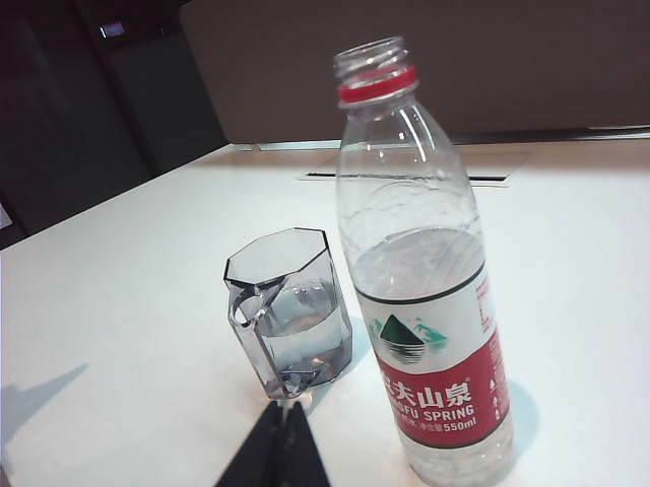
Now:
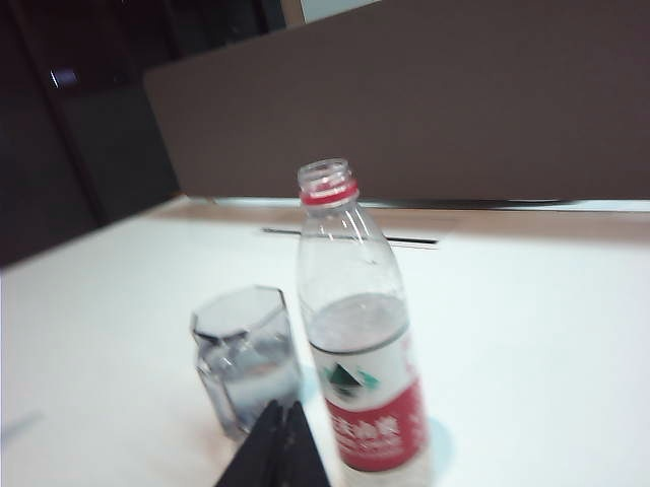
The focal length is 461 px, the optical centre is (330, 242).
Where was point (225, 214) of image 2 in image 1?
[271, 160]
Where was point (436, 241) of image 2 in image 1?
[505, 178]
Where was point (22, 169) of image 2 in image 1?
[78, 126]
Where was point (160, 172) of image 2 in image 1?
[210, 125]
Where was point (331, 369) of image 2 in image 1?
[384, 322]
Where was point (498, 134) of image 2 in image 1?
[583, 46]
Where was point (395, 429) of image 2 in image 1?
[466, 396]
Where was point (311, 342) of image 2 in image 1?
[357, 288]
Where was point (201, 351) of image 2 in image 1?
[236, 300]
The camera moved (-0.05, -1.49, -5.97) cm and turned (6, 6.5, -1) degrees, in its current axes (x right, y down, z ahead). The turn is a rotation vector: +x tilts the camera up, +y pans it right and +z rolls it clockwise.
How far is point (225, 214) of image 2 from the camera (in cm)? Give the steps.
Match in image 1: (271, 160)
Lens distortion: small
With the camera's turn undone = (271, 160) rotated by (-6, -6.5, 1) degrees = (219, 206)
Disparity in y = 206 - 214 = -8 px, too small to triangulate
Estimated depth ~ 108.1 cm
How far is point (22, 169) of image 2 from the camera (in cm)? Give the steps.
Match in image 1: (78, 126)
Lens distortion: small
With the camera's turn undone = (78, 126) rotated by (-6, -6.5, 1) degrees = (14, 165)
Disparity in x = 14 - 22 = -8 px, too small to triangulate
Estimated depth ~ 252.7 cm
